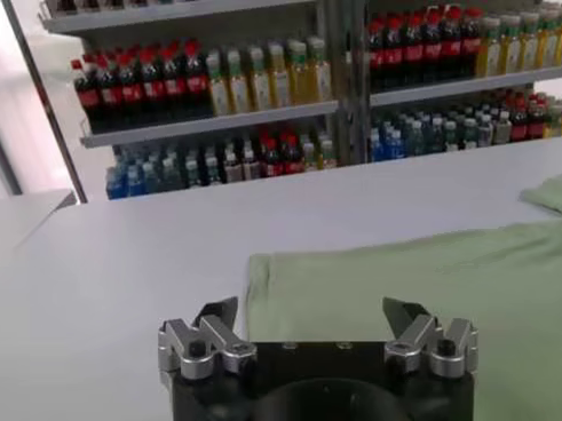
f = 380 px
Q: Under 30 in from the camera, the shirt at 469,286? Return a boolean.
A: True
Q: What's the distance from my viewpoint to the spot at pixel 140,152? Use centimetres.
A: 146.1
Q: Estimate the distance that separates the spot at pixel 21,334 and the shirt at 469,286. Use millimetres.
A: 392
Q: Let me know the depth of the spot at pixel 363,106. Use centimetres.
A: 122.0
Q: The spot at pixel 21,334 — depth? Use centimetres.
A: 32.7
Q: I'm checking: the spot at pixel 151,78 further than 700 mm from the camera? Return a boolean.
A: True
